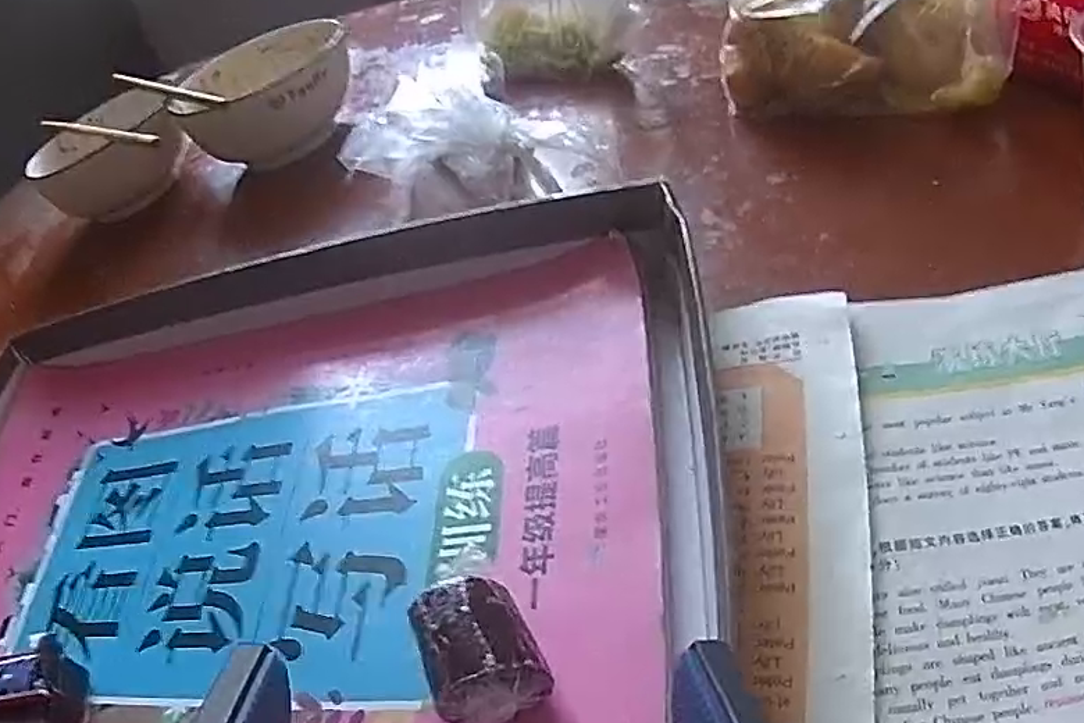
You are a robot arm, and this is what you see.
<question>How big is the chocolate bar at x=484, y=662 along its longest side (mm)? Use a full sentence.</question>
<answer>Based on the photo, the length of the chocolate bar at x=484, y=662 is estimated at 36mm.</answer>
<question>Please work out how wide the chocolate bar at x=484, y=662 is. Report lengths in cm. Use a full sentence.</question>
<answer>The physical width of the chocolate bar at x=484, y=662 comes out to 2.5cm.</answer>
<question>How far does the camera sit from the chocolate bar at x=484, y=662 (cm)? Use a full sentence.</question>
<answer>The chocolate bar at x=484, y=662 is at a depth of 18.1cm.</answer>
